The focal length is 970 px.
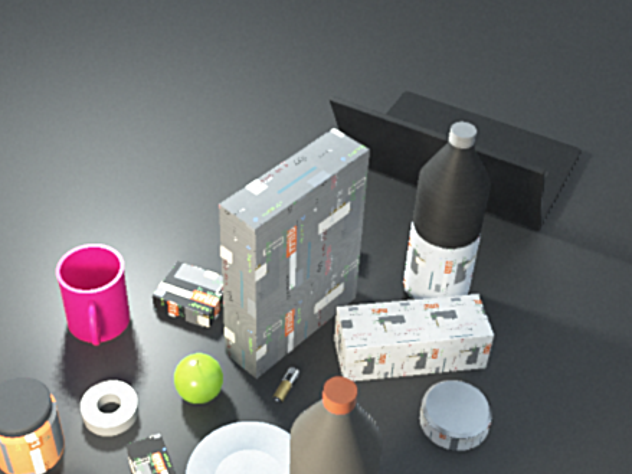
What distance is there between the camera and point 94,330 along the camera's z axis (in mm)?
1226

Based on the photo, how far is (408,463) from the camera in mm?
1185

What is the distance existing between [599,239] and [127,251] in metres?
0.704

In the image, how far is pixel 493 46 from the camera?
1832mm

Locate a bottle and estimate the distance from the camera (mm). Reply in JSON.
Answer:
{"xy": [333, 468], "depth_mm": 895}

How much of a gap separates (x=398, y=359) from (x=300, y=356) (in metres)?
0.133

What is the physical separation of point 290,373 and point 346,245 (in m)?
0.180

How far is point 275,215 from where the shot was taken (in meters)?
1.091

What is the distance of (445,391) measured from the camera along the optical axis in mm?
1219

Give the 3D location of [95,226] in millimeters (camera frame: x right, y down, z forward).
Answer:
(-332, -15, 1451)

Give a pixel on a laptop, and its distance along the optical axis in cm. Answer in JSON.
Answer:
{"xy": [418, 144], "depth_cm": 138.9}

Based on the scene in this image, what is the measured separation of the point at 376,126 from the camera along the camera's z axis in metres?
1.397

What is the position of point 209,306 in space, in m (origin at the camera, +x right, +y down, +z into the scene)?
(-0.144, 0.093, 1.310)

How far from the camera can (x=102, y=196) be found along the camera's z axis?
149.9cm

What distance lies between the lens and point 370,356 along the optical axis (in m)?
1.236
